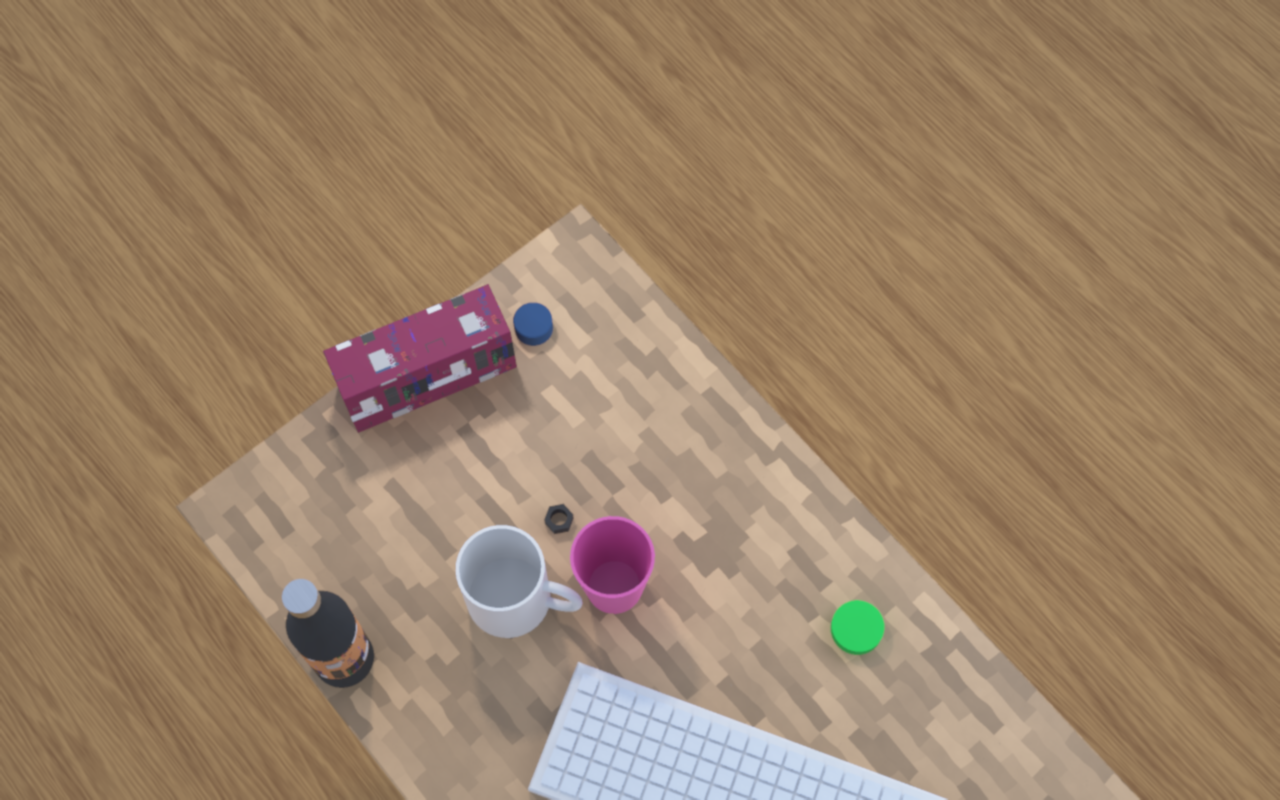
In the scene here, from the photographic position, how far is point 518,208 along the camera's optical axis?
103.83 inches

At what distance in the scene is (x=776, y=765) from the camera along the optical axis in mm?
1648

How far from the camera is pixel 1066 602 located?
2.41 metres

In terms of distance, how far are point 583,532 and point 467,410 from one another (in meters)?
0.23

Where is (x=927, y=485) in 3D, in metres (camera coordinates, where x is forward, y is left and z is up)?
(2.474, -0.408, -0.121)

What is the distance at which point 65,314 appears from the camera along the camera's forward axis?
101.42 inches

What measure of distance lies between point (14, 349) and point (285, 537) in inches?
39.66

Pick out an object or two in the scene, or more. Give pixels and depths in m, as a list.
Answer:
- cylinder [533, 324]: 1.805 m
- nut [554, 511]: 1.746 m

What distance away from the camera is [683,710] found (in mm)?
1668

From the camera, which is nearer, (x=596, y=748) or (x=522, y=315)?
(x=596, y=748)

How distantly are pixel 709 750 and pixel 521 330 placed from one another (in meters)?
0.47

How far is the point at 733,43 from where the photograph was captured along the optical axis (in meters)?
2.74

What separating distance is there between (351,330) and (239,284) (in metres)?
0.19

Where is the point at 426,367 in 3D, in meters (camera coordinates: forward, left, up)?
(1.715, 0.210, 0.032)

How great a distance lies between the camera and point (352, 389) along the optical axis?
1704 mm

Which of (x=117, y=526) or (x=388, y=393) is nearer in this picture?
(x=388, y=393)

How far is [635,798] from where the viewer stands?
163.8cm

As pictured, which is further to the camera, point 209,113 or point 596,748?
point 209,113
